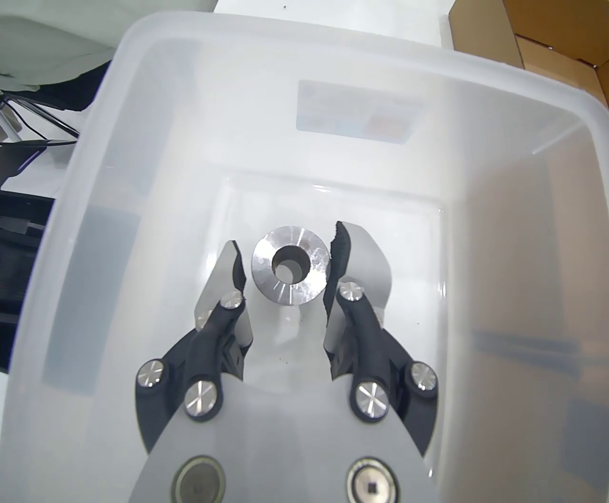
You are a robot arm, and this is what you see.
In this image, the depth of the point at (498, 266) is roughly 12.4 cm.
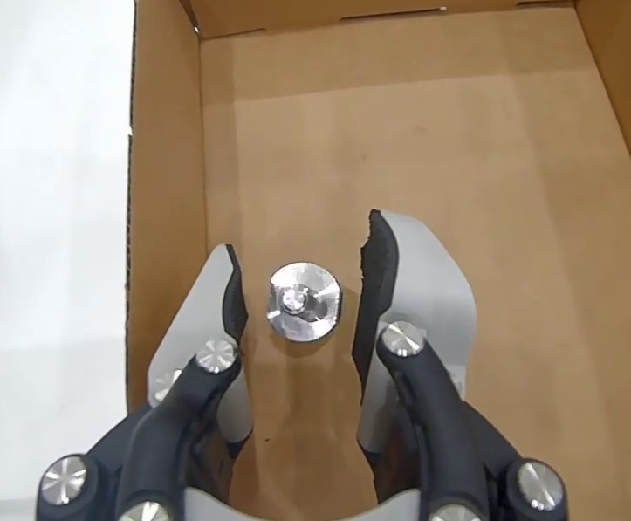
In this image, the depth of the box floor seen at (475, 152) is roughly 19.2 cm.
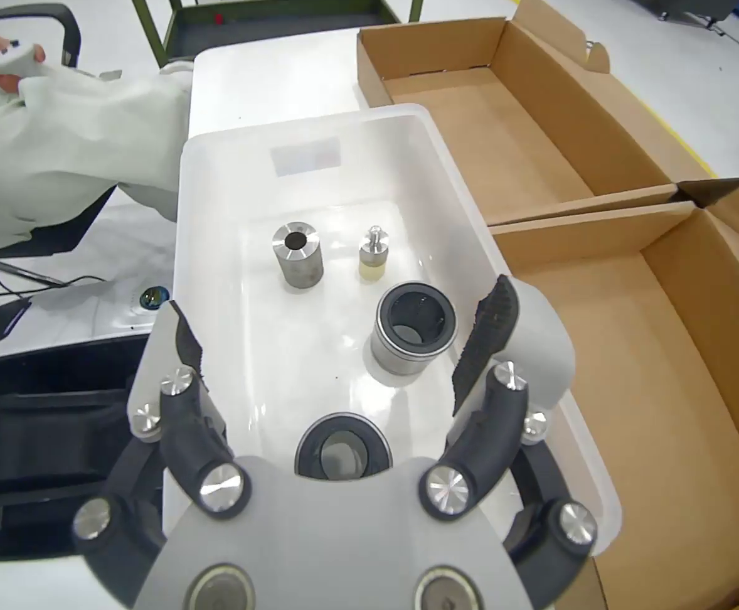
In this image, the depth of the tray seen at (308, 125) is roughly 22.2 cm.
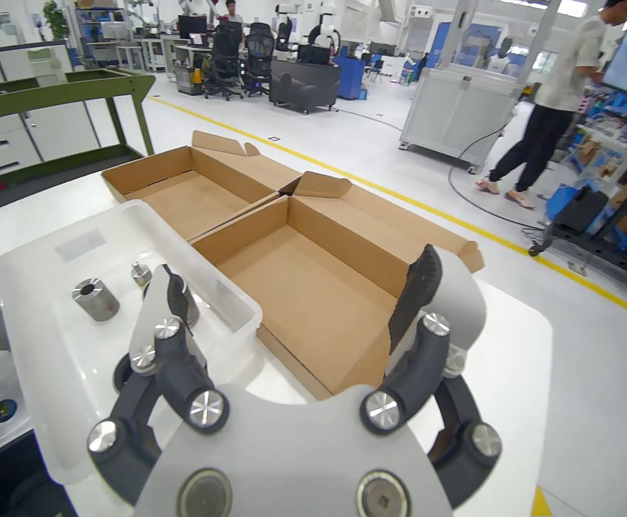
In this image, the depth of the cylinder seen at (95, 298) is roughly 29.1 cm.
